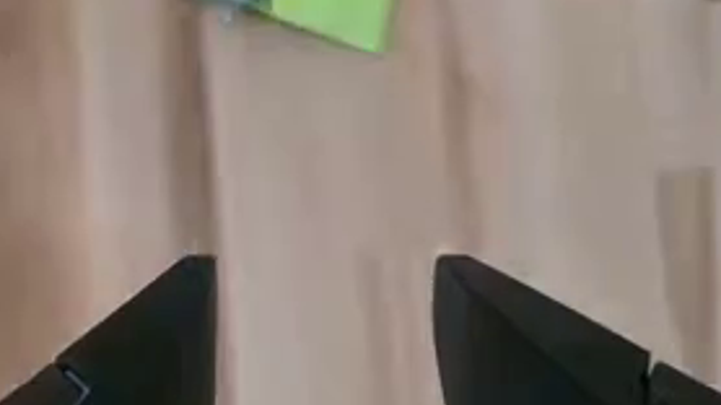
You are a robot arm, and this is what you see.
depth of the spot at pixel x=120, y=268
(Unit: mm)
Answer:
roughly 263 mm
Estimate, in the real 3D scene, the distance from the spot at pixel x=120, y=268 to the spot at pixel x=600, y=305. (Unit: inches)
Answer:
roughly 7.4 in
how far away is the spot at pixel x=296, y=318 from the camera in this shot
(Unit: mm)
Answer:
roughly 288 mm
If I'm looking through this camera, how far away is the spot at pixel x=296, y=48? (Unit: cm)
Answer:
roughly 29.2 cm
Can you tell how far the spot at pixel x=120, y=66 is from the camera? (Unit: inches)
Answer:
roughly 10.4 in
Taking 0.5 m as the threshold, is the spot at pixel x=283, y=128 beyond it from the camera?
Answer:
nope
